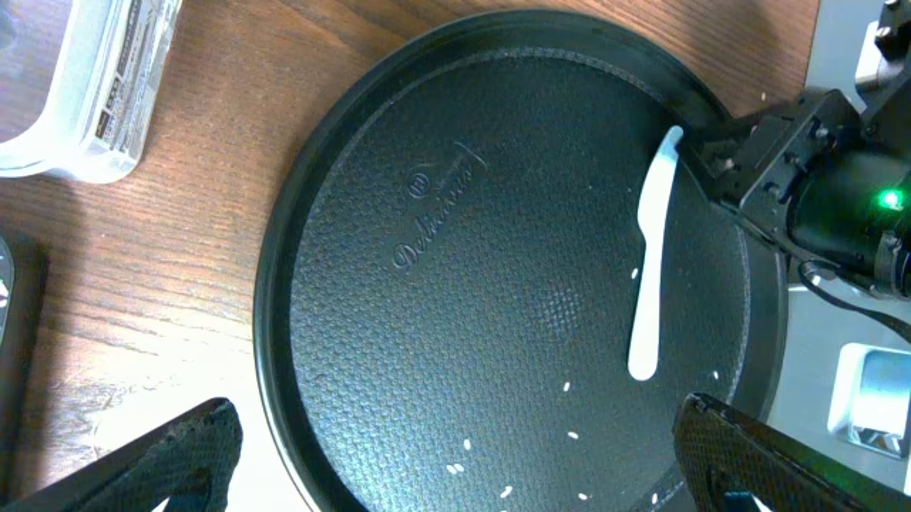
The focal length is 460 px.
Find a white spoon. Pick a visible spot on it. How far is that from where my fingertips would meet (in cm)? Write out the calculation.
Where the fingertips would meet: pixel (454, 420), depth ≈ 9.5 cm
White spoon: pixel (659, 178), depth ≈ 31.2 cm
Forward = object depth − fingertip depth = 31.2 − 9.5 = 21.7 cm
Right of the fingertips ≈ 13.7 cm
Down from the fingertips ≈ -8.7 cm
Straight-line distance = √(forward² + right² + down²) = √(21.7² + 13.7² + (-8.7)²) = 27.1 cm
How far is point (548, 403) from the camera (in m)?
0.285
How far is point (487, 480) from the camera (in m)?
0.269
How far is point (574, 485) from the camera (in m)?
0.289
